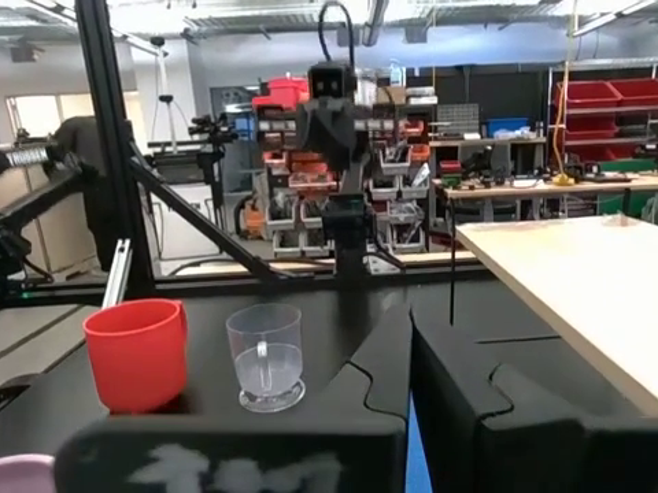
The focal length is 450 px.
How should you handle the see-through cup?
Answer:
Grip it gently and keep it upright so it doesn't crack or tip over.
For the point at (417, 129) and the point at (67, 260), whose distance to the camera is larger?
Answer:
the point at (67, 260)
Is the red mug at pixel (136, 355) nearer to the camera than the point at (173, 155), or the other way round?
Answer:
the red mug at pixel (136, 355)
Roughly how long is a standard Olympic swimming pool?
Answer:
An Olympic swimming pool is 50 metres long.
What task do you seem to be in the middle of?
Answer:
Handling cups on a table
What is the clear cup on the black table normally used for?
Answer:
Holding drinks
Is the point at (584, 251) or the point at (643, 117) the nearer one?
Answer:
the point at (584, 251)
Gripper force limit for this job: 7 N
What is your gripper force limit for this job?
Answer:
7 N
